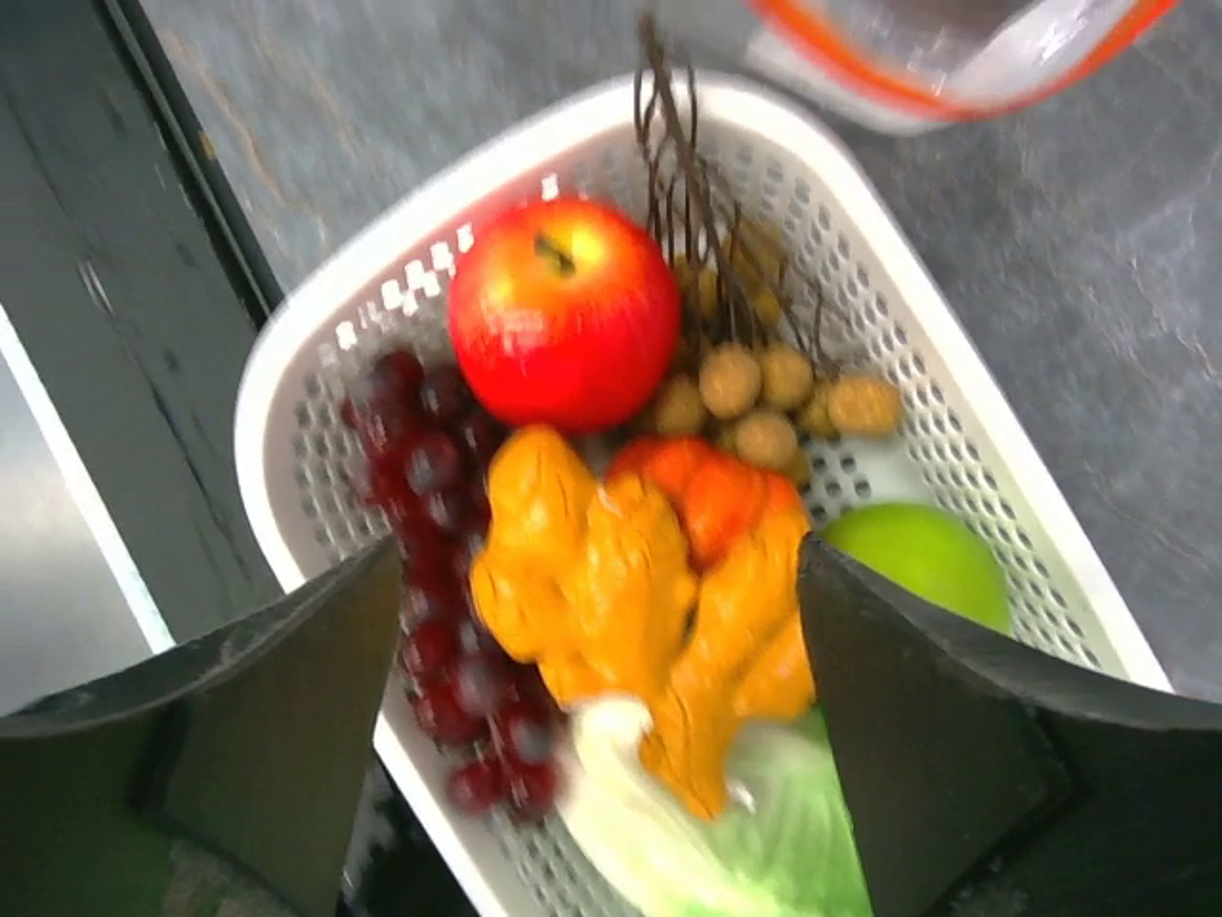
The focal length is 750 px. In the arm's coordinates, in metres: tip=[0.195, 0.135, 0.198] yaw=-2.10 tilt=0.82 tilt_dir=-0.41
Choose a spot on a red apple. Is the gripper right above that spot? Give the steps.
Red apple: at (564, 312)
Spot straight below the gripper: (635, 510)
Error right in the image ~ -0.021 m
Error up in the image ~ 0.062 m
Image right, in the arm's axes = (cos(yaw), sin(yaw)) = (cos(-2.10), sin(-2.10)) = (-0.505, -0.863)
Image up, in the arm's axes = (-sin(yaw), cos(yaw)) = (0.863, -0.505)
Move = error right * image right + error up * image up = -0.021 * (-0.505, -0.863) + 0.062 * (0.863, -0.505) = (0.064, -0.013) m
Goal = tip + move = (0.195, 0.135) + (0.064, -0.013) = (0.259, 0.122) m
Length of the move = sqrt(0.064**2 + (-0.013)**2) = 0.065 m
Lined up (within 0.02 m)? 0.065 >= 0.02, so no
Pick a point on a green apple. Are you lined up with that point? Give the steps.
Green apple: at (927, 556)
Spot straight below the gripper: (635, 510)
Error right in the image ~ 0.098 m
Error up in the image ~ -0.019 m
Image right, in the arm's axes = (cos(yaw), sin(yaw)) = (cos(-2.10), sin(-2.10)) = (-0.505, -0.863)
Image up, in the arm's axes = (-sin(yaw), cos(yaw)) = (0.863, -0.505)
Move = error right * image right + error up * image up = 0.098 * (-0.505, -0.863) + (-0.019) * (0.863, -0.505) = (-0.066, -0.075) m
Goal = tip + move = (0.195, 0.135) + (-0.066, -0.075) = (0.129, 0.060) m
Length of the move = sqrt((-0.066)**2 + (-0.075)**2) = 0.100 m
Lined up (within 0.02 m)? 0.100 >= 0.02, so no
